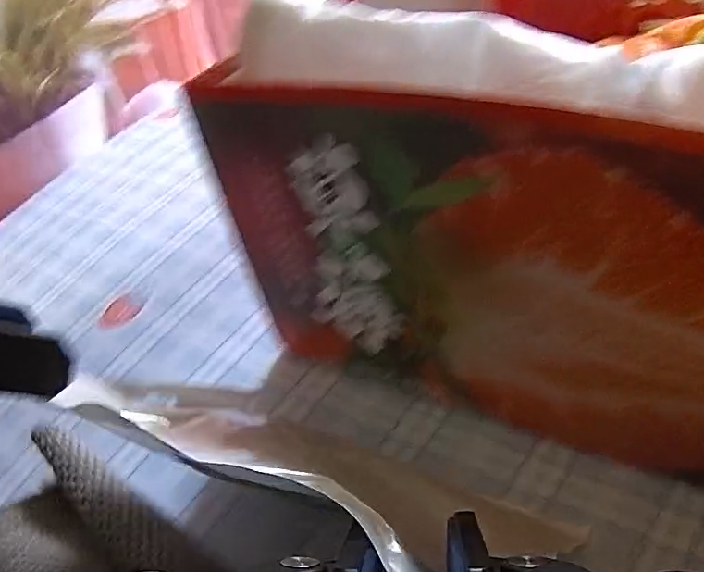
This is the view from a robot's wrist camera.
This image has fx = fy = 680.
[request] Which is more close to camera, the spot at (91,239) or the spot at (559,49)?
[reply] From the camera's viewpoint, the closer of the spot at (91,239) and the spot at (559,49) is the spot at (559,49).
[request] Tell me how much more distant the spot at (165,194) is than the spot at (502,420). Use m.
[reply] Depth-wise, the spot at (165,194) exceeds the spot at (502,420) by 0.215 meters.
[request] Does the photo show a red strawberry box? (Y/N)
[reply] Y
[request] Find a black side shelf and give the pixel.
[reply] This image doesn't seem to have a black side shelf in it.
[request] Please compute the straight-line distance between the potted plant @ (11,83) and the spot at (640,155). Use m.
[reply] The 3D distance between the potted plant @ (11,83) and the spot at (640,155) comes to 0.528 meters.
